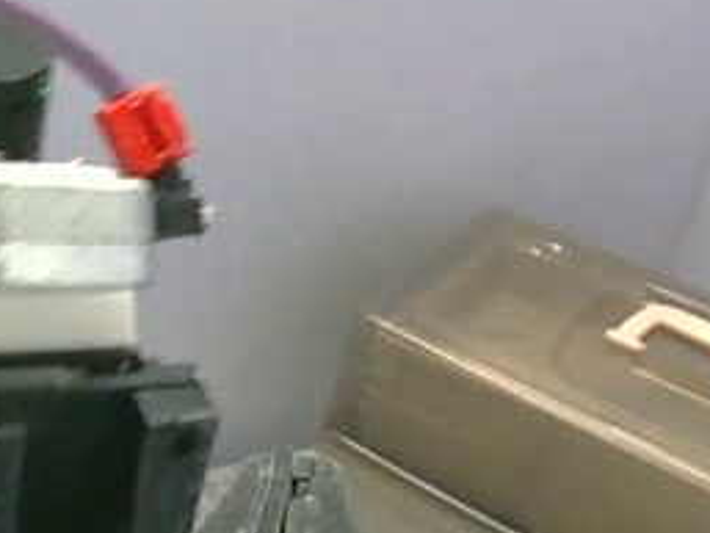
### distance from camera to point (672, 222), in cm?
104.2 cm.

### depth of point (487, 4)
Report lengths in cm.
83.6 cm.

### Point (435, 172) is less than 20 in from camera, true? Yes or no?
No.

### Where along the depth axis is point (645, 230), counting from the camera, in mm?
1030 mm.

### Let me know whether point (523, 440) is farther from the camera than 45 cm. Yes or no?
Yes.

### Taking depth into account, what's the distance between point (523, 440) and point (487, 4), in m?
0.312 m.

